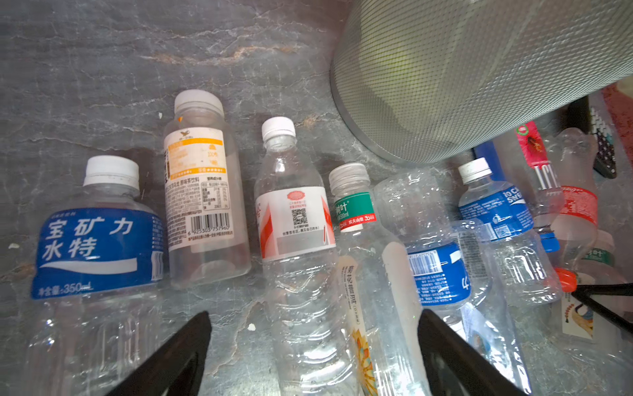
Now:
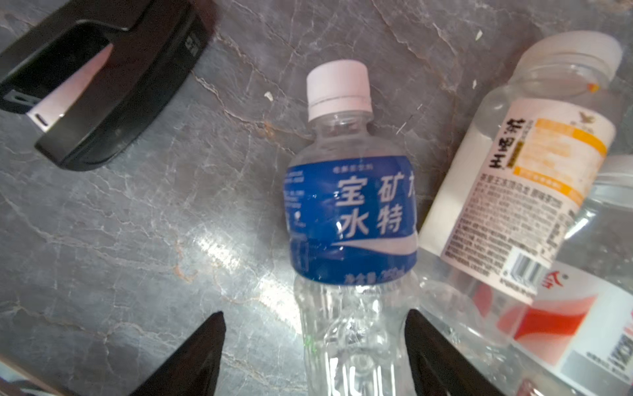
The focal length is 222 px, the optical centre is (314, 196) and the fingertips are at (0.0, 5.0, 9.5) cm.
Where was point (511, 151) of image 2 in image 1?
[167, 169]
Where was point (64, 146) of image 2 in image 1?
out of view
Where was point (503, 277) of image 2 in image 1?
[189, 236]
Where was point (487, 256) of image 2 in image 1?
[177, 231]
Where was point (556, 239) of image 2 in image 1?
[210, 196]
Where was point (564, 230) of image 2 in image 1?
[214, 188]
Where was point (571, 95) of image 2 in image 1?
[175, 127]
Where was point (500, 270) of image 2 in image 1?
[186, 234]
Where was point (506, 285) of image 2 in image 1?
[193, 239]
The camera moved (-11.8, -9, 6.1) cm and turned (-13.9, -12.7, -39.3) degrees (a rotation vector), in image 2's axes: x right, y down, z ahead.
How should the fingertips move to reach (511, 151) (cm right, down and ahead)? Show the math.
Same point in image 1: (167, 169)
Lens distortion: small
Without the rotation = (167, 169) rotated by (13.9, 12.7, 39.3) degrees = (281, 47)
Parallax in x = 281 − 511 = -230 px
Pixels from centre = 281 − 314 = -33 px
Depth = (focal length × move right − pixels from centre × move ahead) / parallax = (222 × (-11.8) − (-33) × 6.1) / (-230) = (-2619.6 − (-201.3)) / (-230) = -2418.3 / (-230) = 10.5 cm
Right of the camera ≈ 9.4 cm
Down from the camera ≈ -2.0 cm
Offset = (right, down, depth) − fingertips = (9.4, -2.0, 10.5) − (0.0, 5.0, 9.5) = (9.4, -7.0, 1.0) cm
Between the fingers? no
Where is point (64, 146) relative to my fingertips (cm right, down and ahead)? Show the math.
Same point in image 1: out of view, so can't triangulate
Depth by eye ≈ 10.7 cm
Right of the camera = (x − centre x) × depth / focal length = (64 − 314) × 10.7 / 222 = -12.0 cm
Down from the camera = (y − centre y) × depth / focal length = (146 − 196) × 10.7 / 222 = -2.4 cm
Offset = (right, down, depth) − fingertips = (-12.0, -2.4, 10.7) − (0.0, 5.0, 9.5) = (-12.0, -7.4, 1.2) cm
Between the fingers? no
